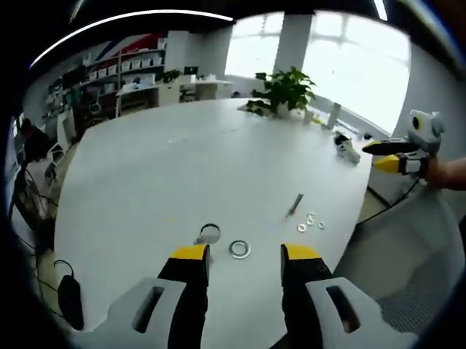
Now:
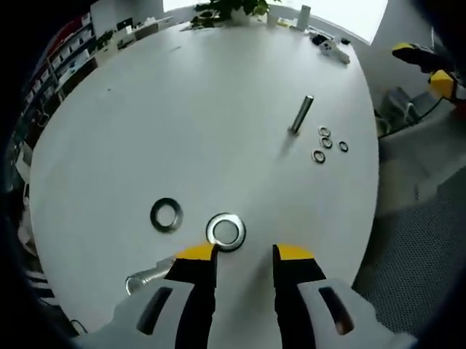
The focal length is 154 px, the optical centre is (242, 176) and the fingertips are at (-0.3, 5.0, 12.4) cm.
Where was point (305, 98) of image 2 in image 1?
[298, 194]
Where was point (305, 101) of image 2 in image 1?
[298, 196]
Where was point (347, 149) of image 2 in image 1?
[324, 228]
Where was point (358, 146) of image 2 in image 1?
[334, 227]
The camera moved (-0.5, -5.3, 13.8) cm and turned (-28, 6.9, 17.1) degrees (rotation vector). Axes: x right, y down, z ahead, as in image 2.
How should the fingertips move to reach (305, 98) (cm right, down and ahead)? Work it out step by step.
Match in image 1: (298, 194)
Lens distortion: too large to triangulate
Estimated depth ~ 14.1 cm
Right of the camera ~ 6.7 cm
Down from the camera ~ -8.5 cm
Offset = (right, down, depth) - fingertips = (6.7, -8.5, 14.1) - (-0.3, 5.0, 12.4) = (7.0, -13.5, 1.7) cm
Between the fingers? no
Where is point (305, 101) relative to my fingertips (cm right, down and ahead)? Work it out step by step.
Match in image 1: (298, 196)
Lens distortion: too large to triangulate
Estimated depth ~ 14.3 cm
Right of the camera ~ 6.8 cm
Down from the camera ~ -8.2 cm
Offset = (right, down, depth) - fingertips = (6.8, -8.2, 14.3) - (-0.3, 5.0, 12.4) = (7.1, -13.2, 1.9) cm
Between the fingers? no
